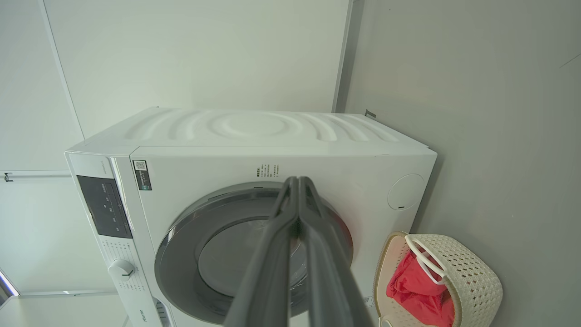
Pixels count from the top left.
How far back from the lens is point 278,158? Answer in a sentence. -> Point 278,158 sits about 40.1cm away.
